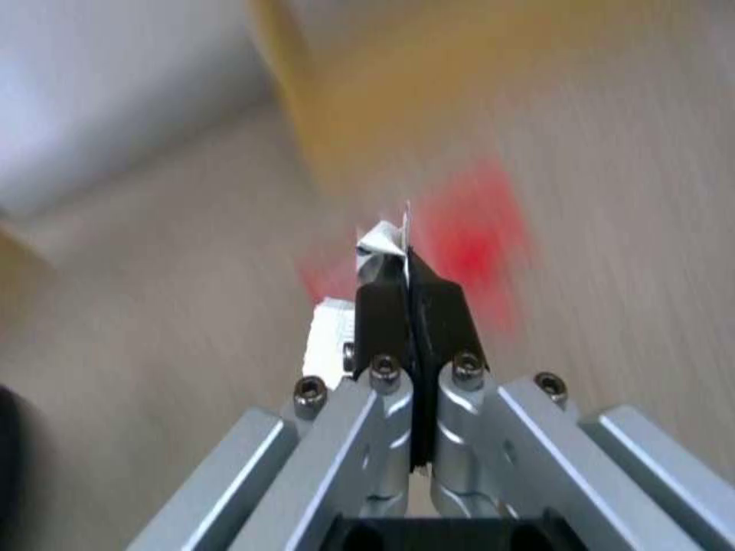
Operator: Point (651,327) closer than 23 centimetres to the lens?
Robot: no
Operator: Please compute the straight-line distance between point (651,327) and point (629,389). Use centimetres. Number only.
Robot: 5.6
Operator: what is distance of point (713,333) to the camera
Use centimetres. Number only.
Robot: 33.3
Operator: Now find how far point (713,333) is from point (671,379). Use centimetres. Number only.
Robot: 5.7
